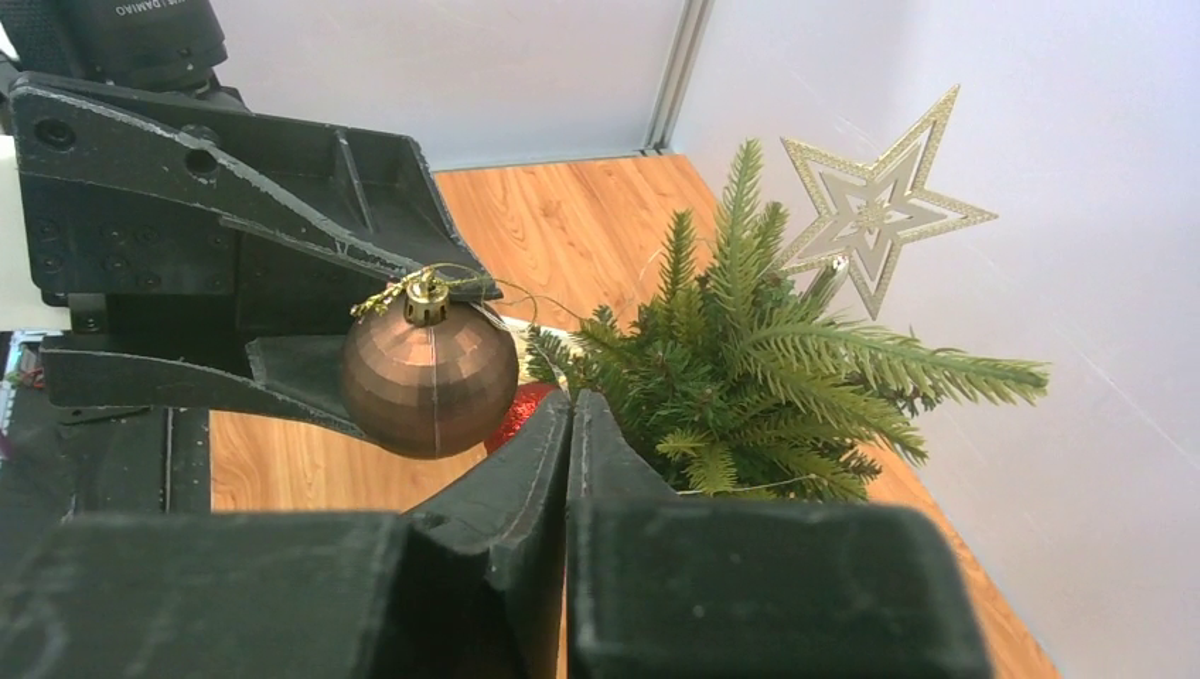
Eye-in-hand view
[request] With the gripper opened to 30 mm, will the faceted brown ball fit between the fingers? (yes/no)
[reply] no
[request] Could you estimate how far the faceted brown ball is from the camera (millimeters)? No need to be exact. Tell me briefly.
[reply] It's about 145 mm away.
